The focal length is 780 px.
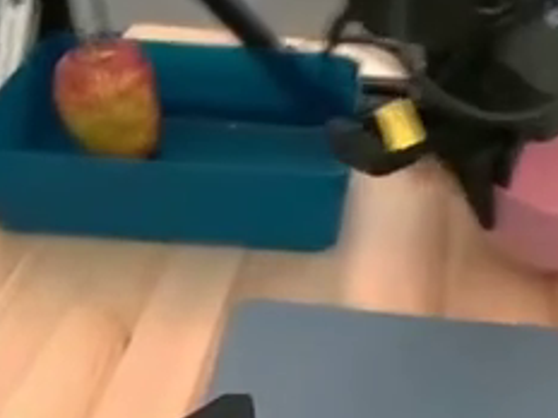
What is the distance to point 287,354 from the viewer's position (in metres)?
0.447

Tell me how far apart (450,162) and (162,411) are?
0.211 metres

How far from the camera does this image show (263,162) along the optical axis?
0.612m

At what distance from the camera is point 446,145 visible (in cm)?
43.4

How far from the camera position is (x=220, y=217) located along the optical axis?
1.700 ft

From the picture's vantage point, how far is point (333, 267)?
20.21 inches

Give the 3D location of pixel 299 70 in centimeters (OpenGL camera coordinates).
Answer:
(1.9, 10.8, -63.4)

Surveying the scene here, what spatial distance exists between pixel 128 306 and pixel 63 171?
94 mm

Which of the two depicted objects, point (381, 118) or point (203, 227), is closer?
point (381, 118)

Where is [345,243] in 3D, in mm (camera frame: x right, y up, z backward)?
(47, -24, -535)

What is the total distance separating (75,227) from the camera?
53.9cm

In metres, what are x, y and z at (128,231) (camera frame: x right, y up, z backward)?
(-0.096, -0.016, -0.536)

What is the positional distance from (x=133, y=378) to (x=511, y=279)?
24.5cm

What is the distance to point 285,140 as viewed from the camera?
640 mm

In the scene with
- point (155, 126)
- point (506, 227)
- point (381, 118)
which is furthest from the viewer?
point (155, 126)

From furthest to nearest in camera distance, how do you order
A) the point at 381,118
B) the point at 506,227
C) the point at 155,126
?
1. the point at 155,126
2. the point at 506,227
3. the point at 381,118

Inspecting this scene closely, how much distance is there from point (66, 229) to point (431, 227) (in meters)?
0.247

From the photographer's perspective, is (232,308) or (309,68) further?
(309,68)

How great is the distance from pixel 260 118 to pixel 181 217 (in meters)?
0.162

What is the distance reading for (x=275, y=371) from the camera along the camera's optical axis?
0.436 metres

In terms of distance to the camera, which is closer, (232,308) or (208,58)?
(232,308)

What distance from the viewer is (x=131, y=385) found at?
17.05 inches

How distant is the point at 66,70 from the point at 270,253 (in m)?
0.193
